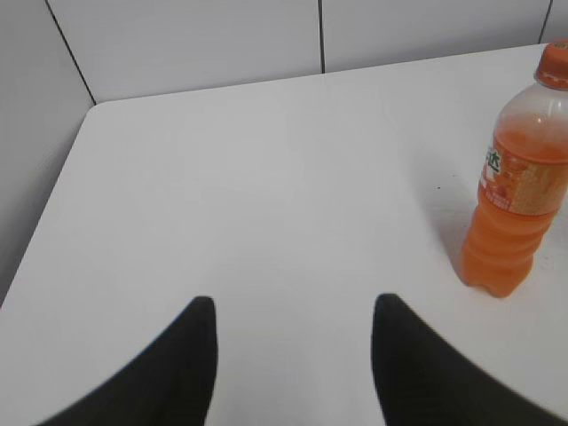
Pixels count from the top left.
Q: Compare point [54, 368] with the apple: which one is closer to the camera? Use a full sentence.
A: There isn't an apple in this view.
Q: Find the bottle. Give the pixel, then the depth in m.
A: [519, 190], 0.307 metres
